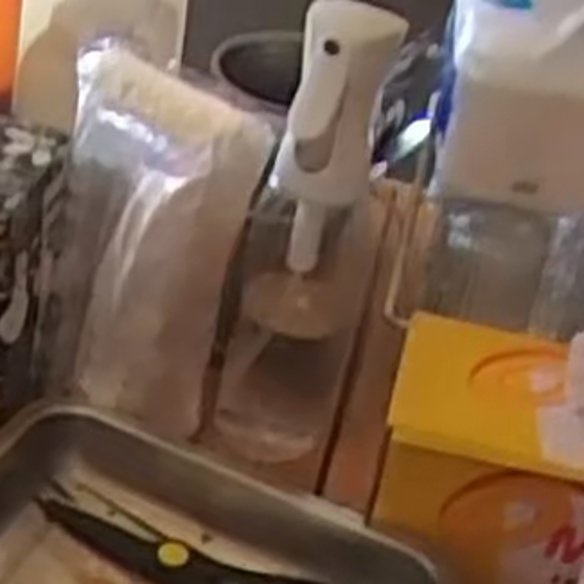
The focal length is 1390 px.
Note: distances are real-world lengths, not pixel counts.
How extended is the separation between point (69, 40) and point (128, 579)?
0.35m

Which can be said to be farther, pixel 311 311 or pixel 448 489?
pixel 311 311

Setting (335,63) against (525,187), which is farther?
(525,187)

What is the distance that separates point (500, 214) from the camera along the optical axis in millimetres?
828

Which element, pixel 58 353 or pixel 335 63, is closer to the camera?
pixel 335 63

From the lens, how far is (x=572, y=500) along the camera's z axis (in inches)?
29.04

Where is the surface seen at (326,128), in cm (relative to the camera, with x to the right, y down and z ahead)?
(1.8, -8.5, 73.0)

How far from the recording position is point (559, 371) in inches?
30.66

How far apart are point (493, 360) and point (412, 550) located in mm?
112

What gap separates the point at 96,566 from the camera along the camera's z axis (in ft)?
2.45

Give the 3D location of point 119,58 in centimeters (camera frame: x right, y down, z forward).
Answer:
(-9.3, -12.6, 74.5)

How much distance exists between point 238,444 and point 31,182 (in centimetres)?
22.4

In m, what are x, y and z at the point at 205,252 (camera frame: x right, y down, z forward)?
(-0.047, -0.021, 0.760)

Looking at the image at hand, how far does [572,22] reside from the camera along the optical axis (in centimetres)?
81.2

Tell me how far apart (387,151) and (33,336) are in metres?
0.25

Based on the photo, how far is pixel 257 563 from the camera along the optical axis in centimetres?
76.2

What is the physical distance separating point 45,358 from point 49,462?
6.7cm

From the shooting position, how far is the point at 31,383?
82.5cm

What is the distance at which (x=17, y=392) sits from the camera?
32.43 inches

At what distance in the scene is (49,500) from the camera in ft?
2.54

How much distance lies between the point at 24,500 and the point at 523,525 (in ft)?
0.88
